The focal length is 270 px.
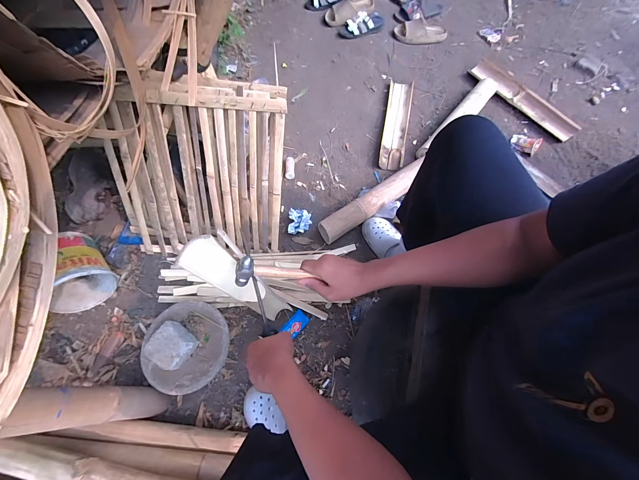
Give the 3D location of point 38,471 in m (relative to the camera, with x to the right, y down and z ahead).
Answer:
(-0.590, 0.486, 0.571)

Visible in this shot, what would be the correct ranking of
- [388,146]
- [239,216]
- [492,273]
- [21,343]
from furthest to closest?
[388,146], [239,216], [492,273], [21,343]

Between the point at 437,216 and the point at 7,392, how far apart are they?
73.7 cm

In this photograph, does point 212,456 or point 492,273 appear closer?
point 492,273

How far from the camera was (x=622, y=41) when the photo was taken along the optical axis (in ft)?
4.426

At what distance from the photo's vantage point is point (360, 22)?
1.325 metres

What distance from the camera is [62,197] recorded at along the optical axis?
1052 millimetres

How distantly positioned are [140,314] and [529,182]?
1.126 m

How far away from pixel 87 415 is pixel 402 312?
69.8 centimetres

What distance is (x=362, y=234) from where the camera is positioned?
3.220ft

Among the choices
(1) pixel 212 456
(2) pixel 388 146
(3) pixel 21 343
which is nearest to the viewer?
(3) pixel 21 343

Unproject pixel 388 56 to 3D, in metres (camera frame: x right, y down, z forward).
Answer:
(0.337, -0.894, 1.329)

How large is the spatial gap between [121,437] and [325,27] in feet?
5.931

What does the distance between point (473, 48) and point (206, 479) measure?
1951 millimetres

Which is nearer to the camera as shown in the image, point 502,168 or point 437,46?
point 502,168

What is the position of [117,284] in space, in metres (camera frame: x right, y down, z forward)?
(-0.689, 0.150, 0.926)

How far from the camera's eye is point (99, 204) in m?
0.963

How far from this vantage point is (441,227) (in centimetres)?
67.7

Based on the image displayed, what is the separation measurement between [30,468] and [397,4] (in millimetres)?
2217

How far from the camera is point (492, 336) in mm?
399

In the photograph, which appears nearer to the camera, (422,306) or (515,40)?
(422,306)

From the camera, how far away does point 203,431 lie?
711 millimetres

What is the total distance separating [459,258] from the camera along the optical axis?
0.419 m
